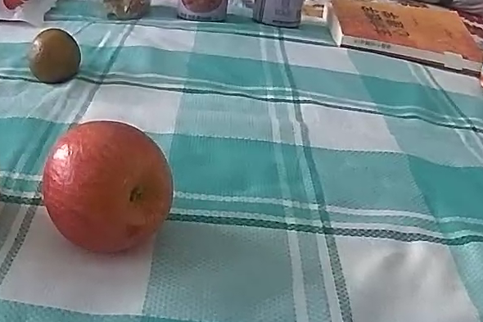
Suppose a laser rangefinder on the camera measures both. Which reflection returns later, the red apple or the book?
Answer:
the book
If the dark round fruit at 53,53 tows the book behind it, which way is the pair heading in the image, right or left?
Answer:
left
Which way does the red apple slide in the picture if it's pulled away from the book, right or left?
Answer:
left
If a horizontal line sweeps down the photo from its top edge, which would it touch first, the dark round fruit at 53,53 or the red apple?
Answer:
the dark round fruit
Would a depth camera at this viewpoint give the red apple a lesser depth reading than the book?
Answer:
yes
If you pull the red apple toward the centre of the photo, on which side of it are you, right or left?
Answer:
right
